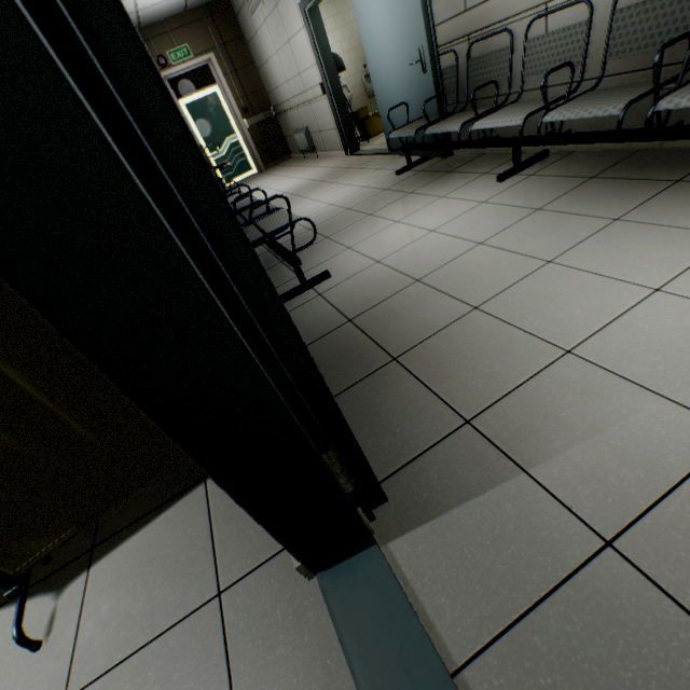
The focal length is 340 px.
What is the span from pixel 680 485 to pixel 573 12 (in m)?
3.19

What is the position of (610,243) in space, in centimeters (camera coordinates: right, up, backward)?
(137, 52, -177)

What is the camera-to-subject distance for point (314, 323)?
7.14 feet

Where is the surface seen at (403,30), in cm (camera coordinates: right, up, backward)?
(61, 324, -356)

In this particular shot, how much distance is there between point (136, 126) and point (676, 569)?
1346mm

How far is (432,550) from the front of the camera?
3.22 ft

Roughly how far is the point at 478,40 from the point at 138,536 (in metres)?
4.35

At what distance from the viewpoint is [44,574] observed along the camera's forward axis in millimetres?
1393

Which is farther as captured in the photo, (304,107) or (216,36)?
(216,36)

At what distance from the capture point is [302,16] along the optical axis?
5340 mm

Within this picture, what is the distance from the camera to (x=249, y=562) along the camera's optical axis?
114cm

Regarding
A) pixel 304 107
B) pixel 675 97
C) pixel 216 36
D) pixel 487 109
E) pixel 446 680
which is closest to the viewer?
pixel 446 680

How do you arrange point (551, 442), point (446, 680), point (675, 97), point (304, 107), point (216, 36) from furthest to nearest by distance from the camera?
1. point (216, 36)
2. point (304, 107)
3. point (675, 97)
4. point (551, 442)
5. point (446, 680)

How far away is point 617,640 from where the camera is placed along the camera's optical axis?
2.40ft

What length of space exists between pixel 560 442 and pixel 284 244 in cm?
321

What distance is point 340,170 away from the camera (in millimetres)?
5668

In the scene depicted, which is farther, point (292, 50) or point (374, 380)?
point (292, 50)

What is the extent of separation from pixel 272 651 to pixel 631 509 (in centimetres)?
102

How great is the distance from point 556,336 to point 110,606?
194cm

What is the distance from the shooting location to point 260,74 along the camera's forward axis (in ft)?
26.9

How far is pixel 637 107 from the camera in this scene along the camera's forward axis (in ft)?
7.83

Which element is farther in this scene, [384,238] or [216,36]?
[216,36]

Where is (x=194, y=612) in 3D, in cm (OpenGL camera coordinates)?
(-47, -83, -108)
